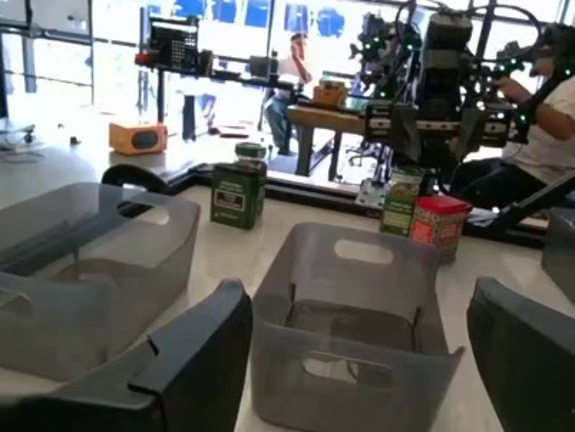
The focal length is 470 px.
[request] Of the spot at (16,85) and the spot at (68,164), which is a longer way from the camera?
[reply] The spot at (16,85).
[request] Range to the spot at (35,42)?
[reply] 3.46 meters.
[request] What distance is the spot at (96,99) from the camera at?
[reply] 3.45 meters.
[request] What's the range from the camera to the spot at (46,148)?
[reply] 3.29 meters.
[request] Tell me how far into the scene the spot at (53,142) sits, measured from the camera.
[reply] 3.46 meters.
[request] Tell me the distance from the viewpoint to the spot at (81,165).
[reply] 3.04 meters.
